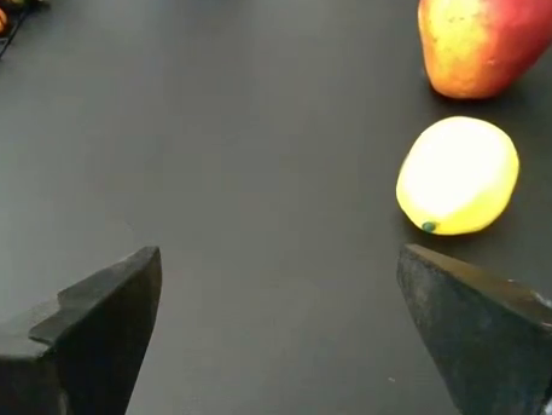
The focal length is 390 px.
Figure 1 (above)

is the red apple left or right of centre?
right
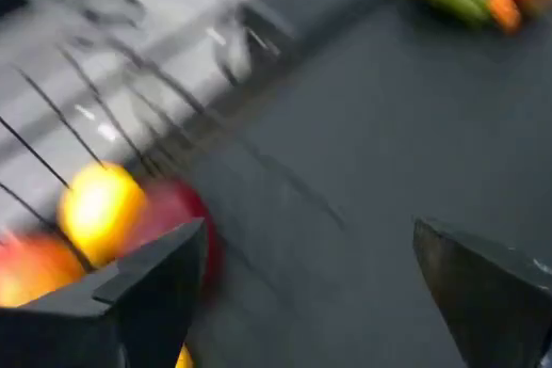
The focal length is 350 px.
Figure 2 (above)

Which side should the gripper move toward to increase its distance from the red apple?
right
